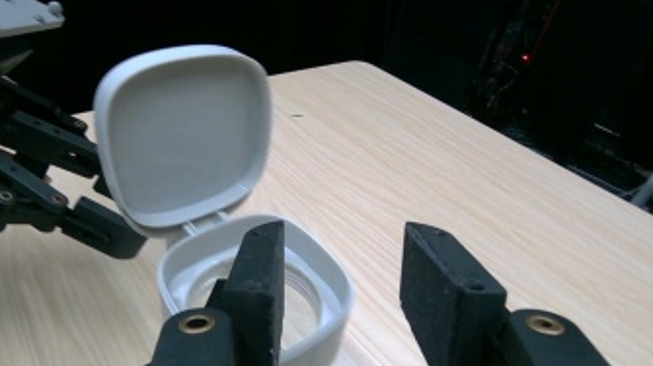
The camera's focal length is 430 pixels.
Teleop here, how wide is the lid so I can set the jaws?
7.5cm
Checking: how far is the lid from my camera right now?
17.2cm
